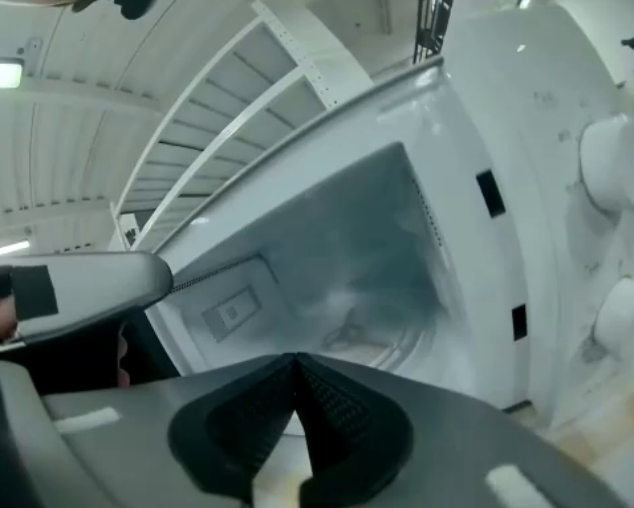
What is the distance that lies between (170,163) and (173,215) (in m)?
0.426

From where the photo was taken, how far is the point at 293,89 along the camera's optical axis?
634mm

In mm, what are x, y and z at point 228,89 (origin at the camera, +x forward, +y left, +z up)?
(865, 472, 920)

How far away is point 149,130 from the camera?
1522 mm

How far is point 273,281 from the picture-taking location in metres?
0.409

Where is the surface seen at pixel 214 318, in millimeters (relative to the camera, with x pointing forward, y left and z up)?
(274, 157, -100)

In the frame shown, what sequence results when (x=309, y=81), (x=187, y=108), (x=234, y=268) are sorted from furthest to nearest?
(x=187, y=108) → (x=309, y=81) → (x=234, y=268)

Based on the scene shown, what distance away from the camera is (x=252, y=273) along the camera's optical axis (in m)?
0.367

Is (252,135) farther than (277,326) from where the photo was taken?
Yes

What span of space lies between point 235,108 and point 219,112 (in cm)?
10.5

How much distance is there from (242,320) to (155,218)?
45.05 inches

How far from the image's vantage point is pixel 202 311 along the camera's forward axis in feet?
0.843

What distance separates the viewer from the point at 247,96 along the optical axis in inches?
38.83

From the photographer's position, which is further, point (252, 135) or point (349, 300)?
point (252, 135)

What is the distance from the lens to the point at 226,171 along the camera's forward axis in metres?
1.031

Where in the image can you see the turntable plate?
(376, 342)

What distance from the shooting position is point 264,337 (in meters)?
0.342

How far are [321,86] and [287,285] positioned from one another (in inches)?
25.30
